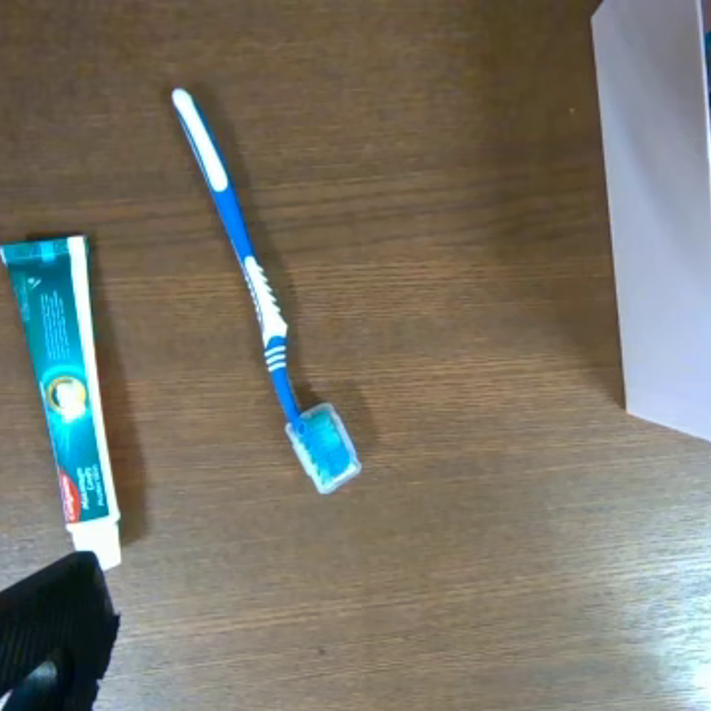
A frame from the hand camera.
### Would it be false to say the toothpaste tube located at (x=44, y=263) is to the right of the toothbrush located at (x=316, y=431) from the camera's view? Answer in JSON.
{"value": "yes"}

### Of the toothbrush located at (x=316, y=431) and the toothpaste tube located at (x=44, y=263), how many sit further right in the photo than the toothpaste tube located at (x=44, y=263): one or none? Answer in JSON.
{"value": "one"}

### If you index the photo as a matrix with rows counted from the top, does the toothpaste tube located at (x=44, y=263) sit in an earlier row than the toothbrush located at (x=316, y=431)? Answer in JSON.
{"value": "yes"}

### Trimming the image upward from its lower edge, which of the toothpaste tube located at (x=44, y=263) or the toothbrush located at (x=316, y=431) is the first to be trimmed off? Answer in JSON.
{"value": "the toothbrush"}

